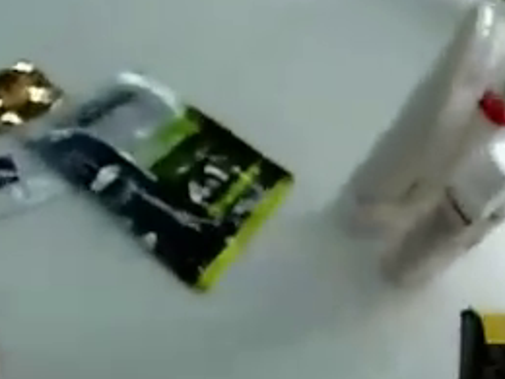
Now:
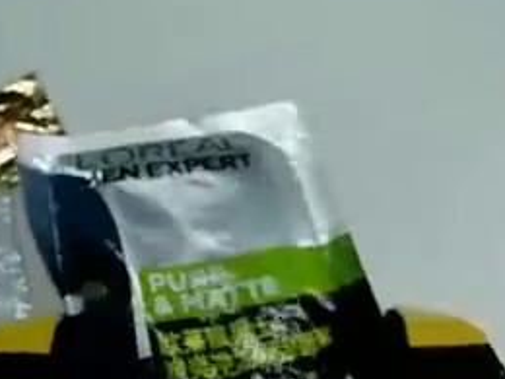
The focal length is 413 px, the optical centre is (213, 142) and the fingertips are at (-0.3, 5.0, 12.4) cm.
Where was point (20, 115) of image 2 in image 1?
[26, 82]
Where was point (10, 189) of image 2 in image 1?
[37, 119]
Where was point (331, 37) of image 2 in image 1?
[198, 45]
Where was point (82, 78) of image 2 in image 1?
[50, 62]
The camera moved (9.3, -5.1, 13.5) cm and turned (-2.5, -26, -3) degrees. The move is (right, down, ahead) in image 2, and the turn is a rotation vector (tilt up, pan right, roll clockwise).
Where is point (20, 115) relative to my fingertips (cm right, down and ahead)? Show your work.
Same point in image 1: (26, 82)
Lens distortion: significant, but it mostly cancels in the depth
Corrected for the turn = (26, 82) rotated by (2.5, 26, 3) degrees = (228, 65)
Parallax in x = 228 - 20 = 208 px
Pixels from centre = 228 - 213 = 15 px
Depth = (focal length · move right - pixels from centre · move ahead) / parallax = (413 · 9.3 - 15 · 13.5) / 208 = (3840.9 - 202.5) / 208 = 3638.4 / 208 = 17.5 cm
Right of the camera ≈ -8.9 cm
Down from the camera ≈ -1.2 cm
From the fingertips = (right, down, depth) - fingertips = (-8.9, -1.2, 17.5) - (-0.3, 5.0, 12.4) = (-8.6, -6.2, 5.1) cm
Between the fingers? no
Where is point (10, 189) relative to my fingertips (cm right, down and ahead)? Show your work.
Same point in image 1: (37, 119)
Lens distortion: significant, but it mostly cancels in the depth
Corrected for the turn = (37, 119) rotated by (2.5, 26, 3) degrees = (236, 99)
Parallax in x = 236 - 10 = 226 px
Pixels from centre = 236 - 213 = 23 px
Depth = (focal length · move right - pixels from centre · move ahead) / parallax = (413 · 9.3 - 23 · 13.5) / 226 = (3840.9 - 310.5) / 226 = 3530.4 / 226 = 15.6 cm
Right of the camera ≈ -8.4 cm
Down from the camera ≈ 1.9 cm
From the fingertips = (right, down, depth) - fingertips = (-8.4, 1.9, 15.6) - (-0.3, 5.0, 12.4) = (-8.1, -3.1, 3.2) cm
Between the fingers? no
